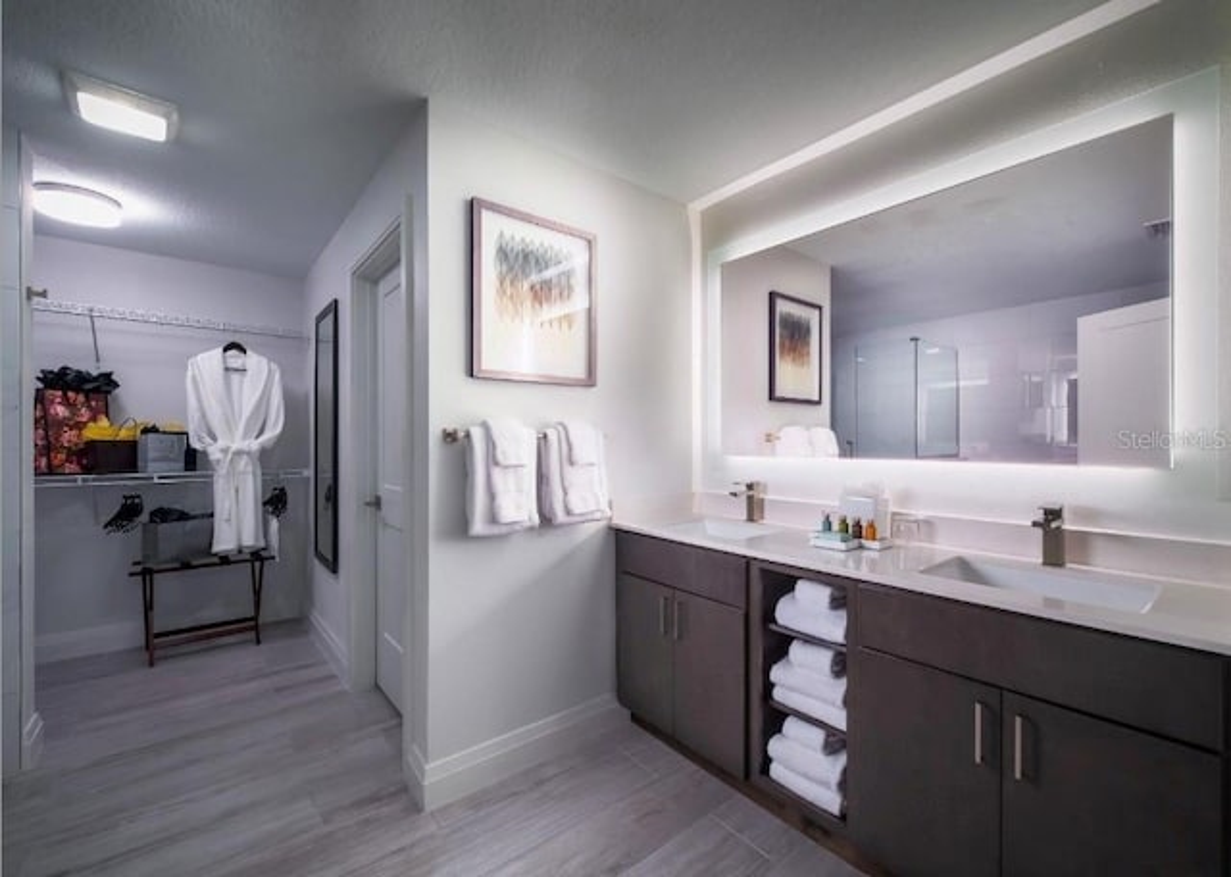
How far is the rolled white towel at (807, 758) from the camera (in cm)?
162.7
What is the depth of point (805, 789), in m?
1.625
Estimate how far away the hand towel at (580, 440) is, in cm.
208.0
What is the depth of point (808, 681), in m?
1.650
